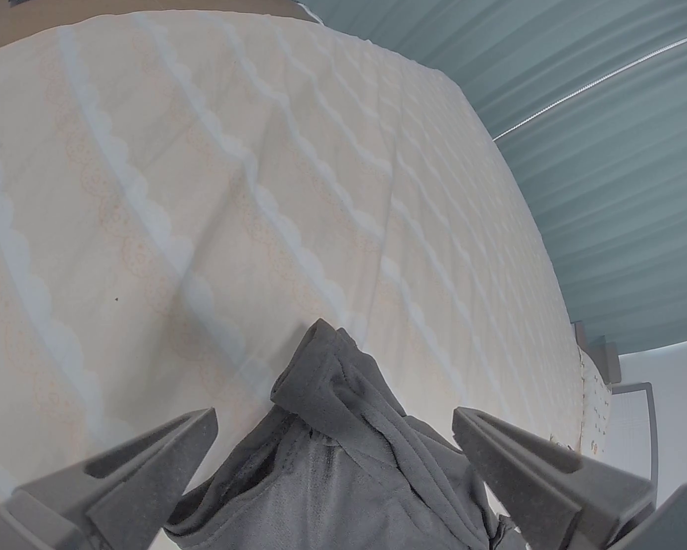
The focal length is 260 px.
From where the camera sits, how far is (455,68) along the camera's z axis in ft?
3.670

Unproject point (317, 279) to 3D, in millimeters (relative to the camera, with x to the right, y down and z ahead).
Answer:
(-18, 3, 182)

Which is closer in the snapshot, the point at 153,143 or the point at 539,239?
the point at 153,143

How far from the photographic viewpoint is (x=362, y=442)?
139 millimetres

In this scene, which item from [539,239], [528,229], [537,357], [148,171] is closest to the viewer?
[148,171]

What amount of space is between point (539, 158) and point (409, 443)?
61.65 inches

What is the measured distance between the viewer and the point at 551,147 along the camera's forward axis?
1.045 m

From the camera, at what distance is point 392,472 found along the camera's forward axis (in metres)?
0.146

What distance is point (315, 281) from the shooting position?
0.180 metres

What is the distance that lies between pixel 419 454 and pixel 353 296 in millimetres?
127

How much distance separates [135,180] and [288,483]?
0.634ft

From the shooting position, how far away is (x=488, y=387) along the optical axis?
306 millimetres

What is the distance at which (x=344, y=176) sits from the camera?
23.7 centimetres

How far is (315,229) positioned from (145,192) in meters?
0.119

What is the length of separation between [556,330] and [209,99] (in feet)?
3.656

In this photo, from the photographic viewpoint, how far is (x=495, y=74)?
1025mm

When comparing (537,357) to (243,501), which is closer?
(243,501)

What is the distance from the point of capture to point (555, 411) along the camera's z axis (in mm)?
566

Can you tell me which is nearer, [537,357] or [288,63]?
[288,63]

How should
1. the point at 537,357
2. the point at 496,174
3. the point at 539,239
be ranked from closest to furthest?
the point at 537,357 < the point at 496,174 < the point at 539,239

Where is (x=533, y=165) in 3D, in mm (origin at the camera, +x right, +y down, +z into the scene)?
(1021, -597, 1145)

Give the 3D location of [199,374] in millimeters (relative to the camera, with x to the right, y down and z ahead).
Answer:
(-75, 51, 117)

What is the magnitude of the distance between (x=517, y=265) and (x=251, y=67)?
632mm
